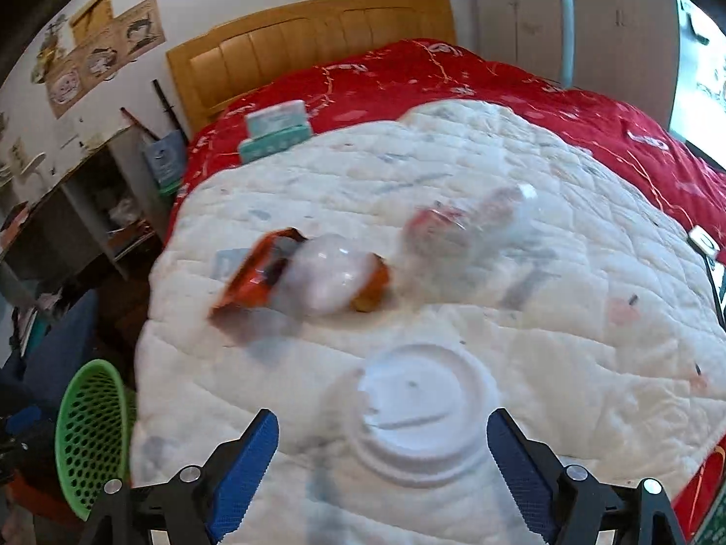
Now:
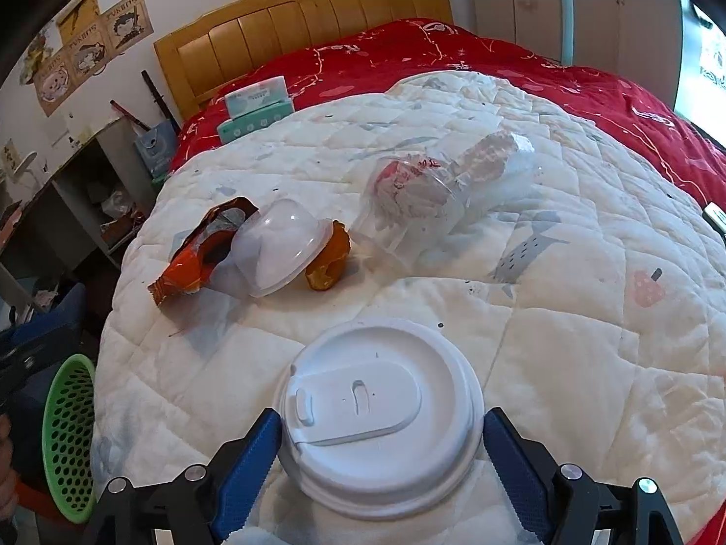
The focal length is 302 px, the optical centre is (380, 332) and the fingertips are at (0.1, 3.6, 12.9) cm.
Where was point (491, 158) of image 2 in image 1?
[502, 207]
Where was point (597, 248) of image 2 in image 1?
[585, 281]
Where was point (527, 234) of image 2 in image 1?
[529, 269]
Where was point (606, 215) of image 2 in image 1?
[595, 249]
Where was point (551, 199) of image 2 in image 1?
[549, 236]
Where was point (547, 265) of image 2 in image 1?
[544, 295]
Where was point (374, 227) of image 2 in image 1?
[408, 262]
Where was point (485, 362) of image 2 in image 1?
[497, 369]
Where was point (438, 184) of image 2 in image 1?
[462, 230]
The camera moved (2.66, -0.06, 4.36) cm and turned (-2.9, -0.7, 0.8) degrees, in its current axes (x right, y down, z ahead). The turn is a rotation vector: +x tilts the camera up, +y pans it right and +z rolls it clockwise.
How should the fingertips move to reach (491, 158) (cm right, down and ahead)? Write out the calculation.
In image 1: (502, 207)
Lens distortion: too large to triangulate
Estimated depth ≈ 15.0 cm
Right of the camera ≈ 6.6 cm
Down from the camera ≈ -10.4 cm
Offset = (right, down, depth) - fingertips = (6.6, -10.4, 15.0) - (0.1, 3.6, 12.9) = (6.5, -14.0, 2.1) cm
Would the fingertips close on that exact spot? no
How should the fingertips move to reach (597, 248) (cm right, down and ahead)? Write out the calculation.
In image 1: (585, 281)
Lens distortion: too large to triangulate
Estimated depth ≈ 14.6 cm
Right of the camera ≈ 13.5 cm
Down from the camera ≈ -5.2 cm
Offset = (right, down, depth) - fingertips = (13.5, -5.2, 14.6) - (0.1, 3.6, 12.9) = (13.4, -8.8, 1.7) cm
Would the fingertips close on that exact spot? no
